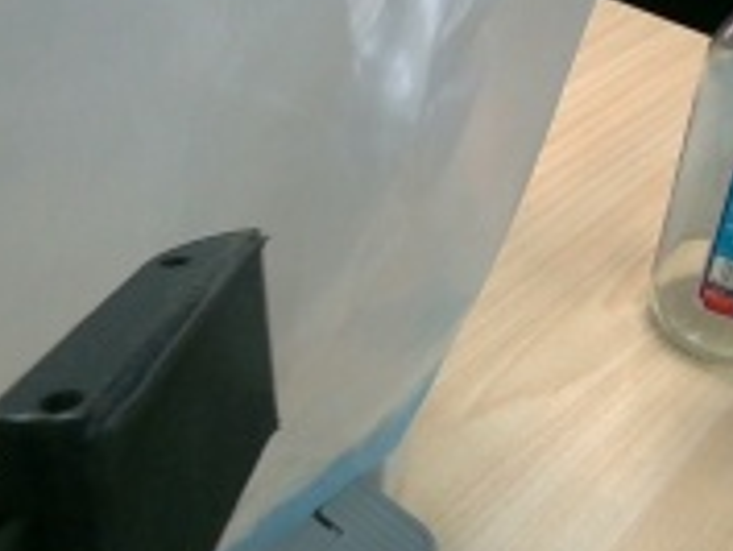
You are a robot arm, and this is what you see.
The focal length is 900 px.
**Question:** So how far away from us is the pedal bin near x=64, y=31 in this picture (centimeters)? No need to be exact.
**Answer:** 11

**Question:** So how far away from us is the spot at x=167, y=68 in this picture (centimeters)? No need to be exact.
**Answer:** 12

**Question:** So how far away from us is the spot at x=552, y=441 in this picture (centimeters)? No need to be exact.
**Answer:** 32

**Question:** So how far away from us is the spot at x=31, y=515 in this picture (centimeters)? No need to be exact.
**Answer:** 7

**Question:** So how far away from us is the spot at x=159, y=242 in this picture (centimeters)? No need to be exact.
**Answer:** 14

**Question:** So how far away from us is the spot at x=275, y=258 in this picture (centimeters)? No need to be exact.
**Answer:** 15

